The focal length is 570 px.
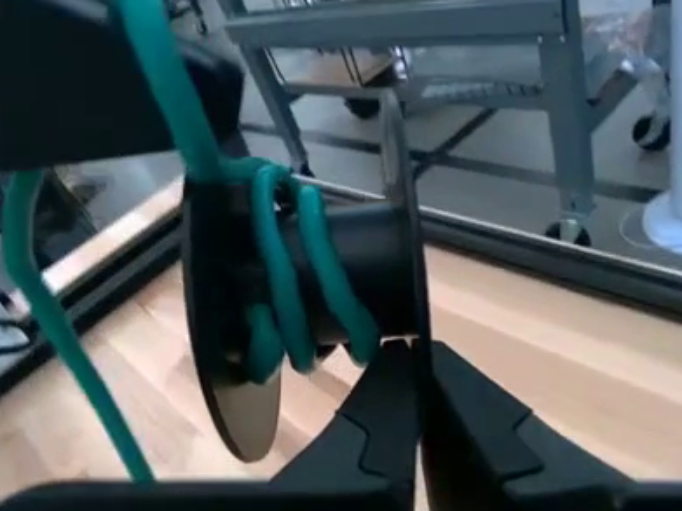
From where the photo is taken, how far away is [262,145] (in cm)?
294.3

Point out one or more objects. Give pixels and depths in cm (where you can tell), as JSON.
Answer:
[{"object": "green cord", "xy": [274, 272]}, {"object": "black spool", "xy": [313, 311], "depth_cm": 10.7}]

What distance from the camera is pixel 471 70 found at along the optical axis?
1.480 metres

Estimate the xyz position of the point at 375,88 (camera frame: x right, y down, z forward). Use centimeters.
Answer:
(11.1, -52.2, 177.2)

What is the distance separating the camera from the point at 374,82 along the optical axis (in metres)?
1.805

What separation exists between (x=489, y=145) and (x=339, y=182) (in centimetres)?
61.3

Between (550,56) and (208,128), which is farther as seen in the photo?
(550,56)

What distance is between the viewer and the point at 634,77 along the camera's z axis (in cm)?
134.6

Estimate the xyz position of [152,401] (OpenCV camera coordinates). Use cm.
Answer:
(-14.7, 11.5, 44.4)

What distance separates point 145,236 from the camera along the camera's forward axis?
63.1 centimetres

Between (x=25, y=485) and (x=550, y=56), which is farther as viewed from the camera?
(x=550, y=56)

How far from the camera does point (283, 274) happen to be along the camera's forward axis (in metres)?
0.104

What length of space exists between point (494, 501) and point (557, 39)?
49.41 inches

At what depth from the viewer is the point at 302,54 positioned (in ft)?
7.158

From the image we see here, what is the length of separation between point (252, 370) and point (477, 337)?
0.295 m

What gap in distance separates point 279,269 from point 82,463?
0.392 metres

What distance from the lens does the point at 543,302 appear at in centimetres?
38.4

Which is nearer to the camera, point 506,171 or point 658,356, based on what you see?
point 658,356
